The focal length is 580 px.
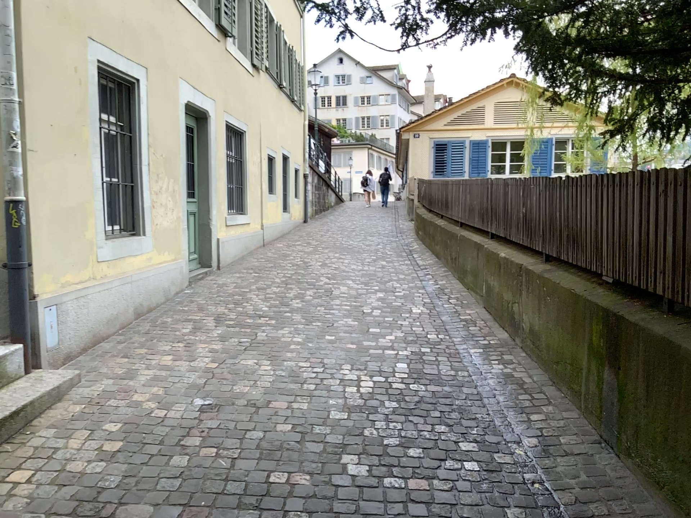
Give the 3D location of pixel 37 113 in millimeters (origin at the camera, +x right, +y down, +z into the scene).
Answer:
(-1942, -939, 3699)

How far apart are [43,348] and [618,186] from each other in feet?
11.9

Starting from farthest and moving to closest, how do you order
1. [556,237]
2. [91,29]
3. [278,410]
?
[91,29] > [556,237] > [278,410]

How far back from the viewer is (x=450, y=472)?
2.75 metres

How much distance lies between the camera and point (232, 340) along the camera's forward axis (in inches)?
187

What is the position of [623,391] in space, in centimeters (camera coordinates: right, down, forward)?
(138, 64, 279)

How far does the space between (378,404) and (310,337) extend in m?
1.47

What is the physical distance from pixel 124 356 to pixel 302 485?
2.17 metres

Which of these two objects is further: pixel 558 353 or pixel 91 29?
pixel 91 29

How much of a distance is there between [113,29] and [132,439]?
12.0 feet

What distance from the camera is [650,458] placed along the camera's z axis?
2.53m

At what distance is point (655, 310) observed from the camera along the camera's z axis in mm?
2629

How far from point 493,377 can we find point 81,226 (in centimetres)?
320

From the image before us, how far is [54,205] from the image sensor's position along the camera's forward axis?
3910 mm

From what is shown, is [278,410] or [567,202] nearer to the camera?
[278,410]

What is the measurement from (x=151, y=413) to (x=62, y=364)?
3.48 ft

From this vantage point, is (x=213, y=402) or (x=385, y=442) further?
(x=213, y=402)

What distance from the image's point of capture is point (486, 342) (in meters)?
4.85

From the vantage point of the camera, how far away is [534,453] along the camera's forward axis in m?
2.93

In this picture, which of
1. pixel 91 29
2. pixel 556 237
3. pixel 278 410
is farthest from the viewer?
pixel 91 29

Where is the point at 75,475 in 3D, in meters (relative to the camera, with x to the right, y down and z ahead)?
(-1.19, 0.97, 2.59)

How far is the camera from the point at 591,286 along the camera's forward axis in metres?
3.33

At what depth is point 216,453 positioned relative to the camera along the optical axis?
2854mm
